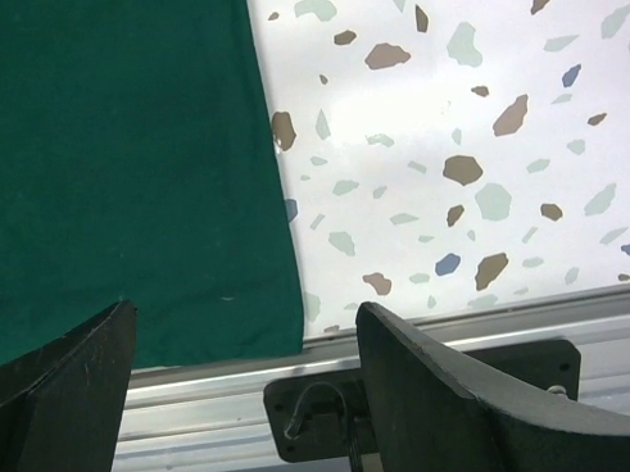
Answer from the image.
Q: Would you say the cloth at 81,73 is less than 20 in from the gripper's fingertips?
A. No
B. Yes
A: B
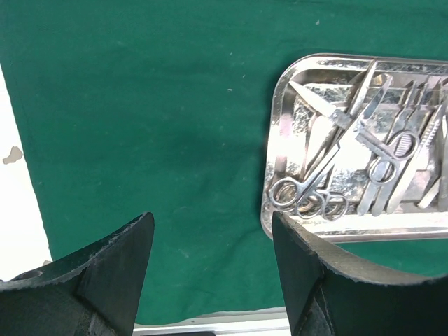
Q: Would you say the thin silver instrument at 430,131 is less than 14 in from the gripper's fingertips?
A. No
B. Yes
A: B
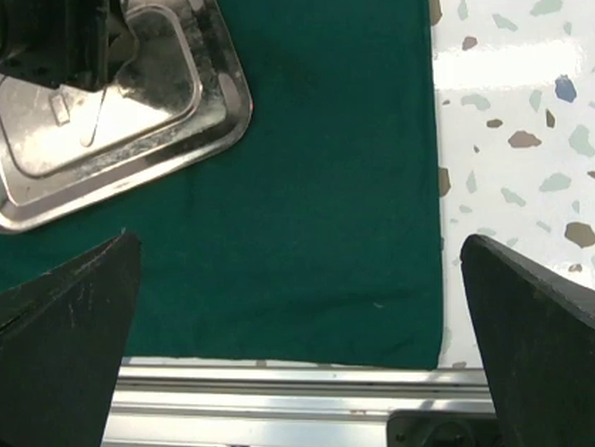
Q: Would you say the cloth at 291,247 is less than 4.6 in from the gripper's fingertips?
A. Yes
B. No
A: B
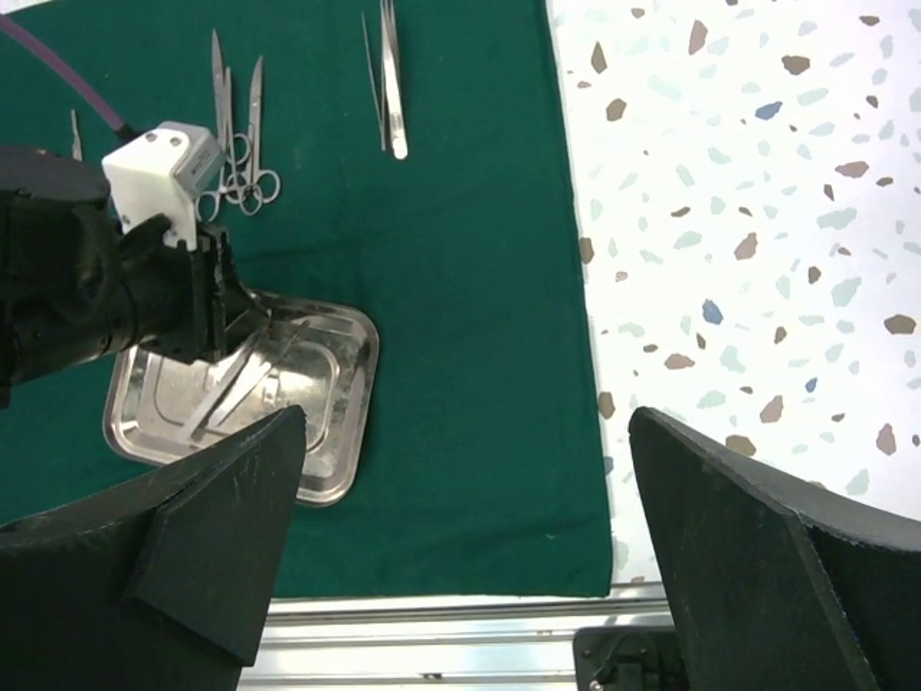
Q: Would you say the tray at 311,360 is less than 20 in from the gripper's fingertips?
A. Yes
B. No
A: A
